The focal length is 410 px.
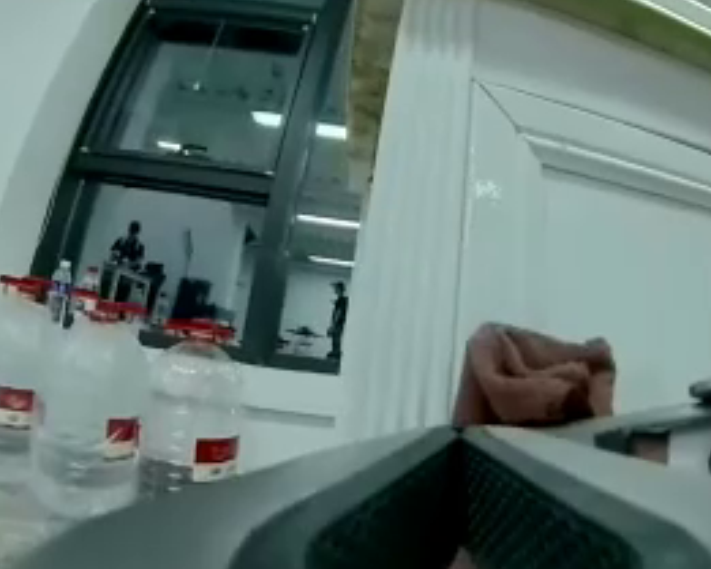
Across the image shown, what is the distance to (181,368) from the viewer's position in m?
1.01

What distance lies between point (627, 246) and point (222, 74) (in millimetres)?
1910

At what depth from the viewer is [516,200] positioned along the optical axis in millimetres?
220

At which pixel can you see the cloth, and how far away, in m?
(527,374), 0.162 m

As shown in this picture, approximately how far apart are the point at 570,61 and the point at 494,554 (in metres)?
0.30

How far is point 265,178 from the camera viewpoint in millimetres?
1554

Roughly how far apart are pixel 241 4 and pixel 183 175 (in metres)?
0.86

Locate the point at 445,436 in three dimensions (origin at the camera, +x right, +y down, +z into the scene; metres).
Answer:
(0.023, 0.041, 0.106)

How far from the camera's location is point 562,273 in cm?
22.0

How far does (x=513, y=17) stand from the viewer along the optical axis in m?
0.24

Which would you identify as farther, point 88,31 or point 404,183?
point 88,31

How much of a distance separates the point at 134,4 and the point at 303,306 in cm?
161.9

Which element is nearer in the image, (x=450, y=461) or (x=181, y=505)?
(x=181, y=505)

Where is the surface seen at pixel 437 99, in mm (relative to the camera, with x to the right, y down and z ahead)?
(46, -111, 226)

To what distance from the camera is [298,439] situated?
3.827ft

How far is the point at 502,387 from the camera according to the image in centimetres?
15.6

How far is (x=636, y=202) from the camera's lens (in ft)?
0.76
